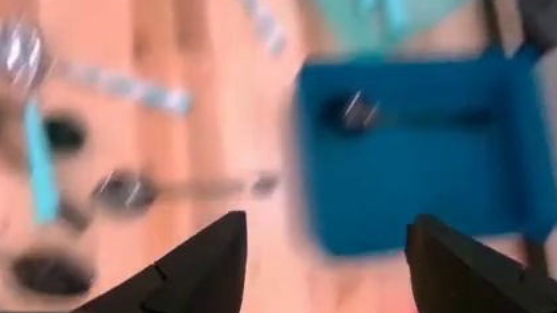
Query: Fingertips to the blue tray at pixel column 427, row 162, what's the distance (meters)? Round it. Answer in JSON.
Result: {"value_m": 0.39}
